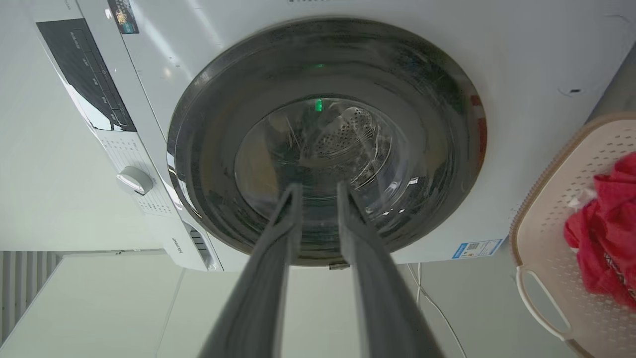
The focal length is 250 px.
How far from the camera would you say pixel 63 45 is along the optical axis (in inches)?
12.21

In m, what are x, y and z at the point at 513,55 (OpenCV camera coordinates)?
(0.278, -0.169, 0.334)

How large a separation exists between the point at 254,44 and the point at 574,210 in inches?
21.83

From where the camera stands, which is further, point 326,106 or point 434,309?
point 434,309

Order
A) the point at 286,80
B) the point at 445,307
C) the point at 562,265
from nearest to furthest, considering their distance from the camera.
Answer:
the point at 286,80 < the point at 562,265 < the point at 445,307

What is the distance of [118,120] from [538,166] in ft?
2.422

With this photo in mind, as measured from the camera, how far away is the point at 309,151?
440mm

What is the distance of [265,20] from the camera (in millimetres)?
291

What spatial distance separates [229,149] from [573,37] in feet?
1.705

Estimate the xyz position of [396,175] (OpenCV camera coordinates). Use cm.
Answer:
(14.7, -0.1, 44.5)

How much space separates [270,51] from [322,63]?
0.060 metres

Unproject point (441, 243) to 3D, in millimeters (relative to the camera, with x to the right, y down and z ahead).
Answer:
(299, 161, 576)

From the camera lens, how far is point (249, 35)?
0.979 ft

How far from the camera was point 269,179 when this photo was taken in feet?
1.510

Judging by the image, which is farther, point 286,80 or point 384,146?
point 384,146

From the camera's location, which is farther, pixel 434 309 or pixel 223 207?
pixel 434 309

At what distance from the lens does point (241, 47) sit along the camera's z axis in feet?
0.900

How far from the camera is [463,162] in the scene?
38.4 centimetres

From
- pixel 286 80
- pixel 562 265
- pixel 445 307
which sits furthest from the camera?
pixel 445 307

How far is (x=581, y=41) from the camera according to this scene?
0.327 meters

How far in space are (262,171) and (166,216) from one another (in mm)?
239

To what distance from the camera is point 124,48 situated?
12.24 inches

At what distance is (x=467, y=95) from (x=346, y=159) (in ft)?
0.704
